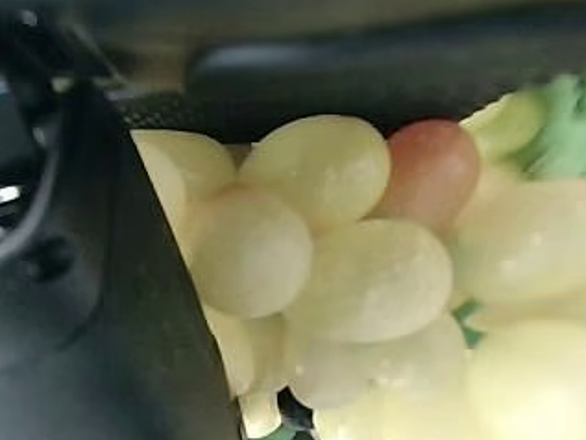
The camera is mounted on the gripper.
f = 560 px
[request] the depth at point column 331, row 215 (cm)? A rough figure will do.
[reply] approx. 9 cm
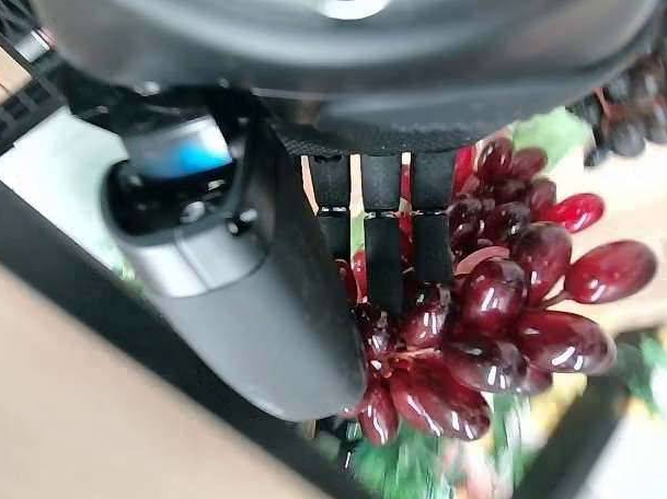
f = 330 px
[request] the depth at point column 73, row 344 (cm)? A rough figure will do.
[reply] approx. 10 cm
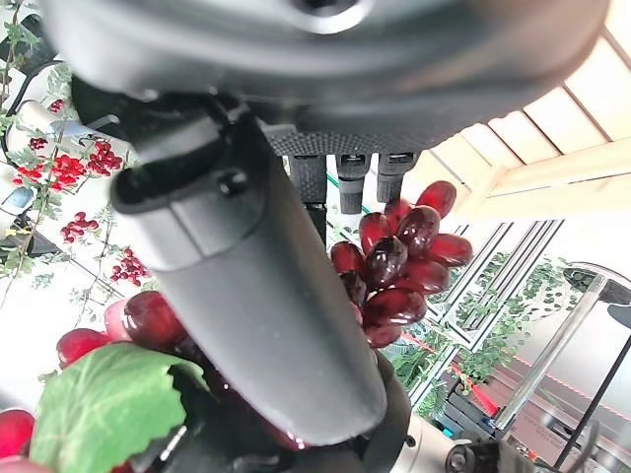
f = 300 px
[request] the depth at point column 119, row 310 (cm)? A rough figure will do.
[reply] approx. 13 cm
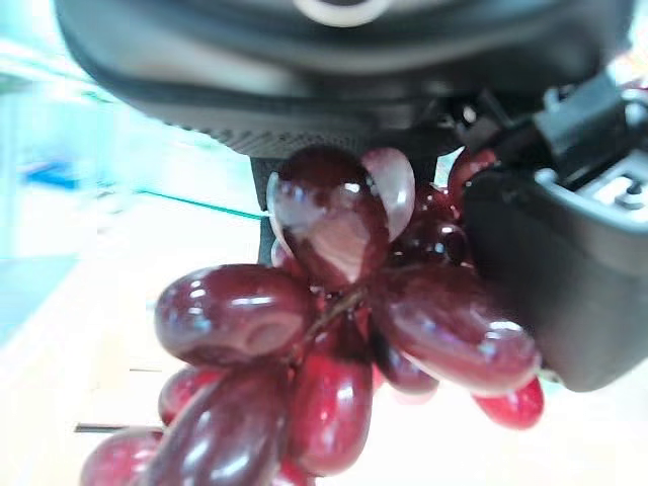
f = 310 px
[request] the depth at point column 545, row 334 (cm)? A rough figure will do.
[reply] approx. 7 cm
